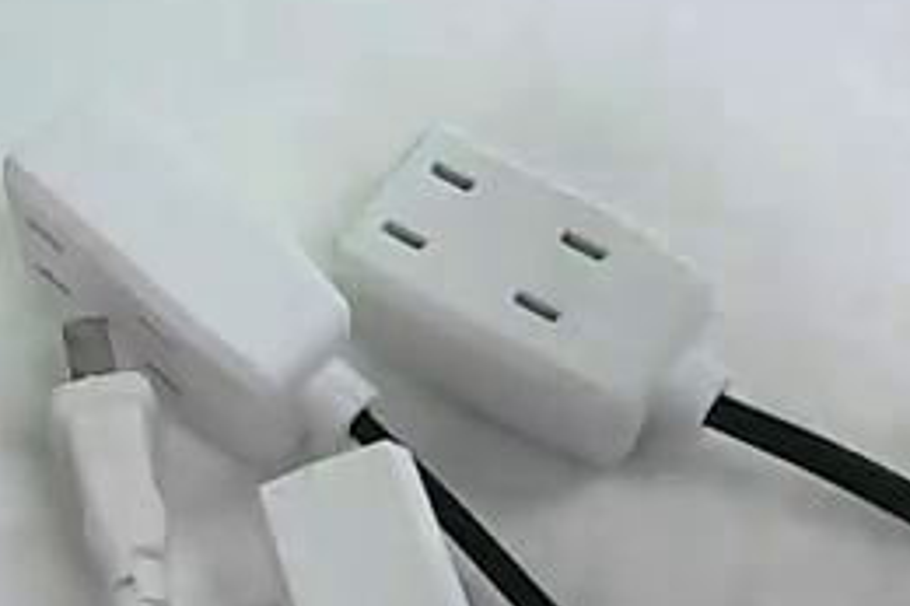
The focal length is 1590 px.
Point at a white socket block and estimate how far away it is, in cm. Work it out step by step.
Location: (505, 288)
Edge pixels: (356, 217), (716, 397)
Apparent span = sqrt((716 - 356)**2 + (397 - 217)**2) = 402 px
Actual span ~ 5.0 cm
Distance = focal length * actual span / apparent span = 1590 * 5.0 / 402 = 19.8 cm
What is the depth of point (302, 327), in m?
0.186
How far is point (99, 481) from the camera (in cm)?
18.4
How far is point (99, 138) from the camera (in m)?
0.198
